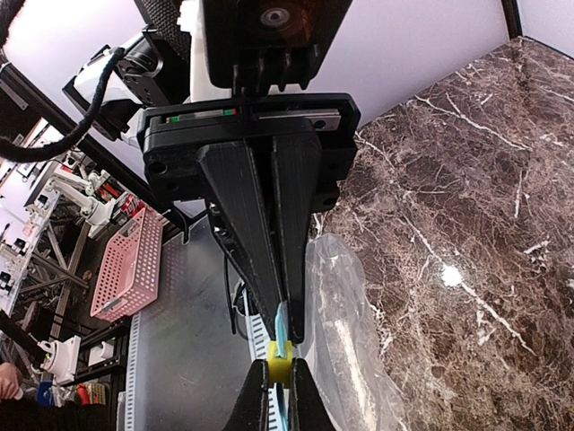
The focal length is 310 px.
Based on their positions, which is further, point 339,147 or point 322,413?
point 339,147

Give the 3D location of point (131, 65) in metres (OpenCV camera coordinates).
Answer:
(-0.111, -0.113, 0.195)

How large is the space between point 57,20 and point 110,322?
0.749m

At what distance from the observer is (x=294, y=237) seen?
0.108 metres

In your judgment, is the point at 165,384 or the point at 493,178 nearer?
the point at 493,178

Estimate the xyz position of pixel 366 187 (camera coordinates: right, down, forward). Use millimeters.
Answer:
(155, -51, 528)

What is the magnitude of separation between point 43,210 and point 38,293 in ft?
3.110

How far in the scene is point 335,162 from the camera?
0.152 meters

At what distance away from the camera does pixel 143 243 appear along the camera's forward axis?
2.417 feet

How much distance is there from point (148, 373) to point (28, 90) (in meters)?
0.663

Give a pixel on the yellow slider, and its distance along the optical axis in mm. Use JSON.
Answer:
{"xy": [281, 364], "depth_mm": 88}

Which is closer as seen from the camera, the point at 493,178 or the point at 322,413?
the point at 322,413

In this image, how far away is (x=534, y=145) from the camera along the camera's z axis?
0.364m

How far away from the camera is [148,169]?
117 mm

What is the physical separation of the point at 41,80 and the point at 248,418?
2.371 ft

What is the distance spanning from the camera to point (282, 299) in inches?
4.12

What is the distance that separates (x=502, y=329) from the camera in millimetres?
278

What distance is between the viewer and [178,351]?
0.550 m
